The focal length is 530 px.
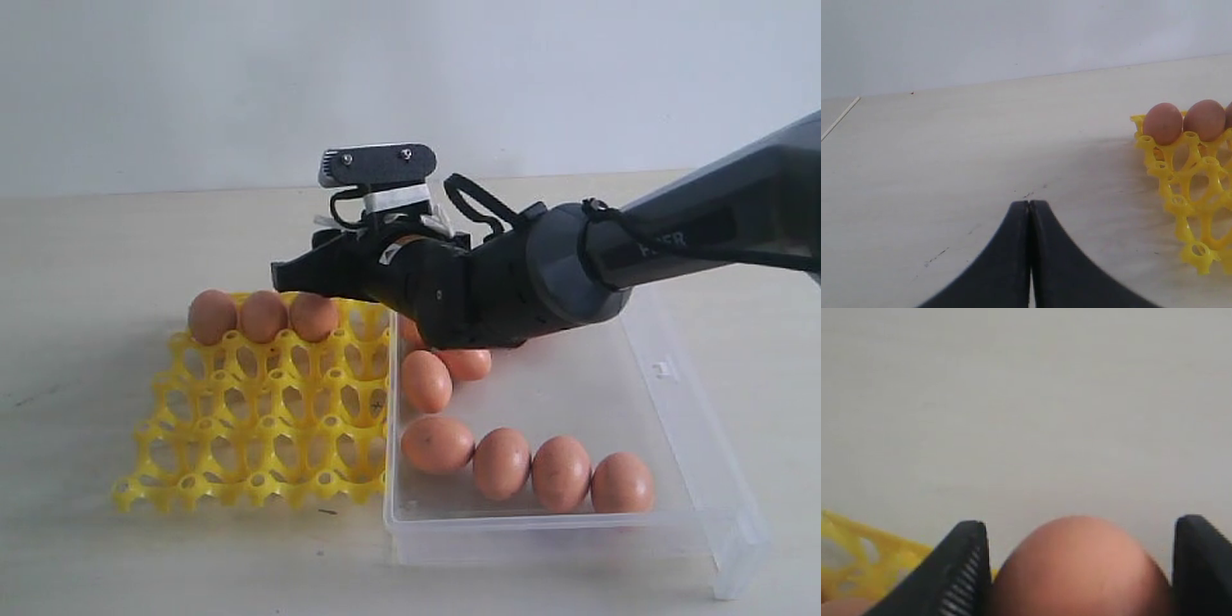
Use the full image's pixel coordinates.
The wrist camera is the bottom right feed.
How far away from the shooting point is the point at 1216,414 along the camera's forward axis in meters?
0.281

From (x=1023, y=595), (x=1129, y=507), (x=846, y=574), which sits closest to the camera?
(x=1023, y=595)

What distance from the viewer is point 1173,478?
0.857 ft

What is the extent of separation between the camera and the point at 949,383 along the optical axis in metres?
0.349

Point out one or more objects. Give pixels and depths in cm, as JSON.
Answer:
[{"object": "brown egg", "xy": [1080, 605], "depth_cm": 9.6}]

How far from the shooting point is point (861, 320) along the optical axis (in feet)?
1.389

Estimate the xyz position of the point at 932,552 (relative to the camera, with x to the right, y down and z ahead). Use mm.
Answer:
(-17, 17, 104)

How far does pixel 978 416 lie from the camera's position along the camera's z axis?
0.322m

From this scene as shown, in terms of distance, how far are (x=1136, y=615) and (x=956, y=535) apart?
0.039 metres

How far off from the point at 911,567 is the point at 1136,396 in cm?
15.7

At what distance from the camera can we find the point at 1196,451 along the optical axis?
10.58 inches

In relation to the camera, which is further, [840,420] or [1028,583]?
[840,420]

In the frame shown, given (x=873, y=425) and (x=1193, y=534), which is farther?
(x=873, y=425)

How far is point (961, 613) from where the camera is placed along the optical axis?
10.0 centimetres

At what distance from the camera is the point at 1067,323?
14.34 inches

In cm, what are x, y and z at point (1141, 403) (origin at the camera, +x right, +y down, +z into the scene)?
(6.6, -3.3, 29.9)

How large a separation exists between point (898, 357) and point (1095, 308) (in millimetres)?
143

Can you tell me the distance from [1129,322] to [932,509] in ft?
0.585
